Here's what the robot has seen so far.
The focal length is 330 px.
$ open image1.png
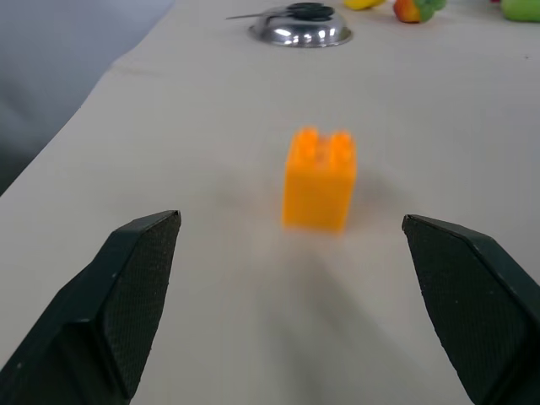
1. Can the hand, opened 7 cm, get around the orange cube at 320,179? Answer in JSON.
{"estimate": true}
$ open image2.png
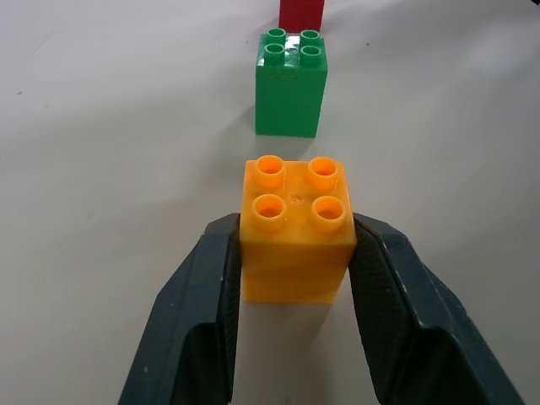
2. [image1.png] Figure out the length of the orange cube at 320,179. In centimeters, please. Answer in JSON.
{"estimate_cm": 4.9}
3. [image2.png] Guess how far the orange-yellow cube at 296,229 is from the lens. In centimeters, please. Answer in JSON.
{"estimate_cm": 8.9}
